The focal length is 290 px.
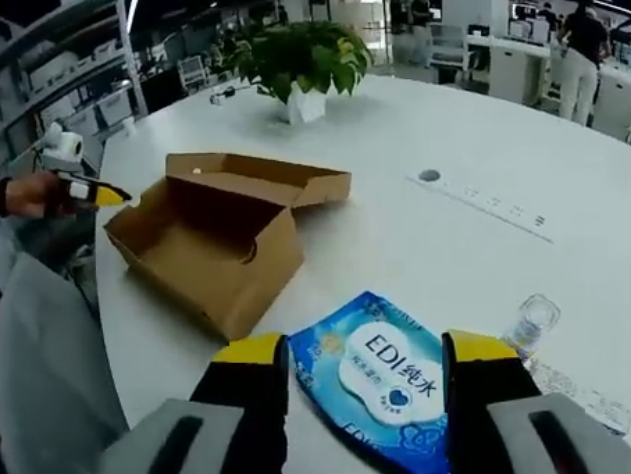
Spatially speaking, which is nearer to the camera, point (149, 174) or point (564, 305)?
point (564, 305)

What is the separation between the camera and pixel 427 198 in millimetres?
441

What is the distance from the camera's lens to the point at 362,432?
0.609 ft

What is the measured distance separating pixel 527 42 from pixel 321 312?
5227 mm

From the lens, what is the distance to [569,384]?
141mm

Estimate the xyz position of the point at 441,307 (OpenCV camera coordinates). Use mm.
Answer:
(136, 81, 297)

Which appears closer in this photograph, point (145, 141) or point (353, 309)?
point (353, 309)

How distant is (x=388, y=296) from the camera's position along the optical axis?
1.063 feet

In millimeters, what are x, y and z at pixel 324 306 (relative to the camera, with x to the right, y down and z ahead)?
(9, 80, 333)

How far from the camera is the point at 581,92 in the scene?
1.403m

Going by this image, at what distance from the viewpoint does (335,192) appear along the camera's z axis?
413 millimetres

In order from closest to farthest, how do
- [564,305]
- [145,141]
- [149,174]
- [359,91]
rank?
[564,305]
[149,174]
[359,91]
[145,141]

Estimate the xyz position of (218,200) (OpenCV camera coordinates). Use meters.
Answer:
(-0.147, -0.051, 0.424)

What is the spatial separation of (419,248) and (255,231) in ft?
0.769

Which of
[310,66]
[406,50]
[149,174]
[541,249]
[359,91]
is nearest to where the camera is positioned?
[541,249]

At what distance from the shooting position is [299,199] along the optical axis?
0.333m

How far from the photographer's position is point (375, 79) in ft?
3.447

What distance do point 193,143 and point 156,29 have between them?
5.877 meters

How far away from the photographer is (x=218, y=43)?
498.1 centimetres

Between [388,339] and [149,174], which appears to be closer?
[388,339]

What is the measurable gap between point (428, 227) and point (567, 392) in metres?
0.293

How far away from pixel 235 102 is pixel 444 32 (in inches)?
103.05

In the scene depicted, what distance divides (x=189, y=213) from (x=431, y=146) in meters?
0.500
